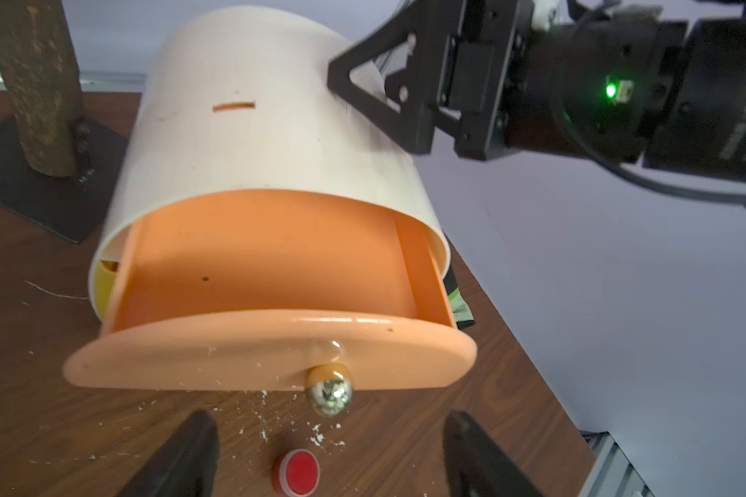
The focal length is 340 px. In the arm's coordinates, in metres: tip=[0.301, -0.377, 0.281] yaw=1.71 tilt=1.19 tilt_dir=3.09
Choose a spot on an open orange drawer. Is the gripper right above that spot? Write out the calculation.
Open orange drawer: at (269, 260)
Going straight down, the gripper lands at: (184, 484)
Gap right in the picture: about 0.001 m
Gap up in the picture: about 0.093 m
Picture right, in the arm's axes = (cos(yaw), sin(yaw)) = (cos(1.71), sin(1.71)) = (-0.139, 0.990)
Picture up, in the arm's axes = (-sin(yaw), cos(yaw)) = (-0.990, -0.139)
Move = gap right * picture right + gap up * picture up = 0.001 * (-0.139, 0.990) + 0.093 * (-0.990, -0.139) = (-0.092, -0.012) m
New position = tip + move = (0.301, -0.377) + (-0.092, -0.012) = (0.209, -0.389) m
Distance to move = sqrt((-0.092)^2 + (-0.012)^2) = 0.093 m
Lined up (within 0.02 m)? 0.093 >= 0.02, so no
